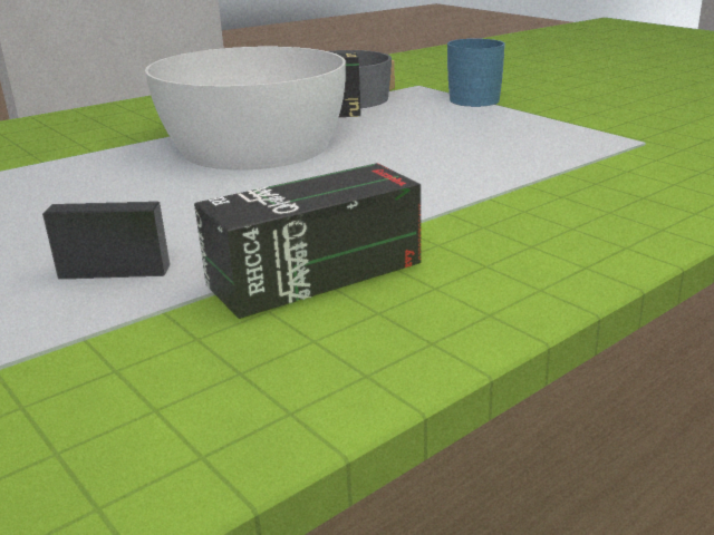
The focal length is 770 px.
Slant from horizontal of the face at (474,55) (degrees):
90
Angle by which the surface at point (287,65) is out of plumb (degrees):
7
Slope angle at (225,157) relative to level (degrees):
66
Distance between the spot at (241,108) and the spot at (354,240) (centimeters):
22.1
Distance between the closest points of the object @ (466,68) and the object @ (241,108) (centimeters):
15.7
